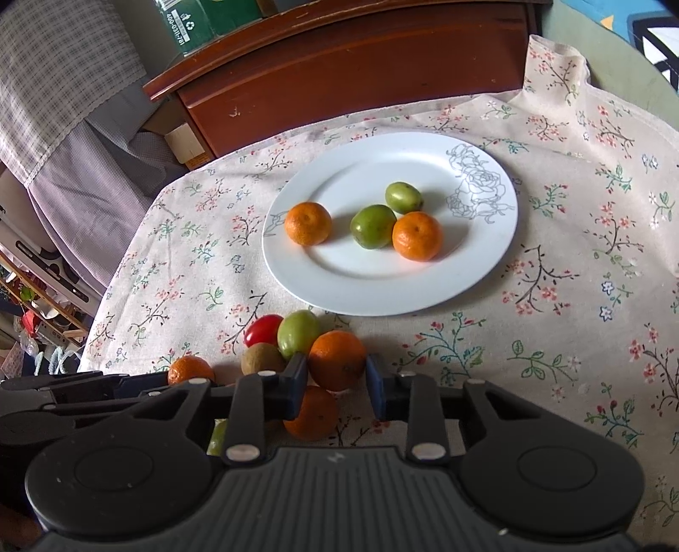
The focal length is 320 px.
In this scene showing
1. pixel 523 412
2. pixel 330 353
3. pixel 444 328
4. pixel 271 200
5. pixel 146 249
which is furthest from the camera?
pixel 146 249

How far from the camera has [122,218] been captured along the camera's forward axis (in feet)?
1.705

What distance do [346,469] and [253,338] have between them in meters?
0.155

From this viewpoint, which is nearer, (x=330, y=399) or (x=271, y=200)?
(x=330, y=399)

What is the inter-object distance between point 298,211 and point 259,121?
0.205m

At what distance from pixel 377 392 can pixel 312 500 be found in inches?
2.49

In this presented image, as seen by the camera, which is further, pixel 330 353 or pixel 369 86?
pixel 369 86

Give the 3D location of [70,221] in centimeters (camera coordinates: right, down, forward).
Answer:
(-54.6, -13.3, 46.9)

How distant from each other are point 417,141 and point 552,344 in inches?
8.54

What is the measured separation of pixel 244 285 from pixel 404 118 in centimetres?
26.0

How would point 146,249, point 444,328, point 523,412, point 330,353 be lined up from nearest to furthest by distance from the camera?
point 523,412 → point 330,353 → point 444,328 → point 146,249

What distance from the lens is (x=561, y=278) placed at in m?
0.162

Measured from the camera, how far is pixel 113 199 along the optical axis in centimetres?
48.7

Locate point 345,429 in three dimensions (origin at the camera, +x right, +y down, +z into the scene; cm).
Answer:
(0.5, 7.8, 16.0)

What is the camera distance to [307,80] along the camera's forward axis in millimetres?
305

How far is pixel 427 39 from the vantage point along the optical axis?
0.251m

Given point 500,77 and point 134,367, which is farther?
point 500,77

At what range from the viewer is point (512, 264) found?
18.2 cm

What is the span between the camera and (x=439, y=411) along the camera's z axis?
74 mm

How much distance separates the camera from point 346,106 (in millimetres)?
333

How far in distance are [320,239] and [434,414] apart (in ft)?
0.582

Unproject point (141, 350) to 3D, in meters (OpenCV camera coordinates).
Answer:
(-0.178, 0.059, 0.248)

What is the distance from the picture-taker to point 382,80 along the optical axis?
30.2 cm
